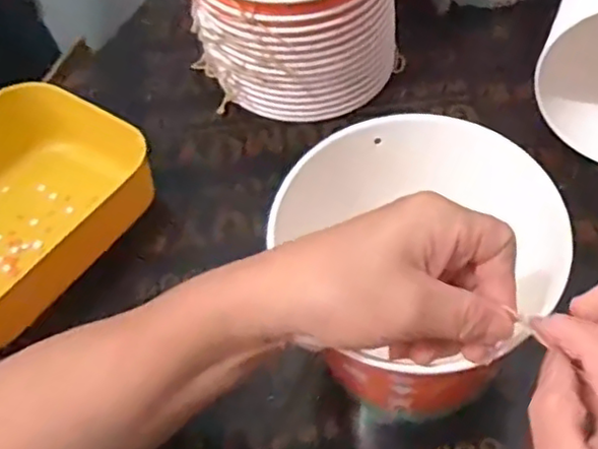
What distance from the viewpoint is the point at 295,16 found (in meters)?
0.496

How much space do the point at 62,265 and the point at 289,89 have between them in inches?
8.58

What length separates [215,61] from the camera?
0.573m

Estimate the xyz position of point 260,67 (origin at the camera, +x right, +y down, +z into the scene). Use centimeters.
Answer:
(-2.6, -12.6, 53.6)

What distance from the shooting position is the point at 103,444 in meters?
0.346

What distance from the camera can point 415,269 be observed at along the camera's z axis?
0.885ft

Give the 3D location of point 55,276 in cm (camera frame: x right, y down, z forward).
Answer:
(-15.7, 3.5, 48.6)

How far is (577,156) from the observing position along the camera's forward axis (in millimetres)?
533

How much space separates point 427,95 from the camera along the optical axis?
58.5cm

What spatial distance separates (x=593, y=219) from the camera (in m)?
0.501

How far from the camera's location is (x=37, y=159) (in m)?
0.580

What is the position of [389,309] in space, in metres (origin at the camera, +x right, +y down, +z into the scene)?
(0.038, 0.035, 0.263)

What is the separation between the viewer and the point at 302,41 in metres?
0.511
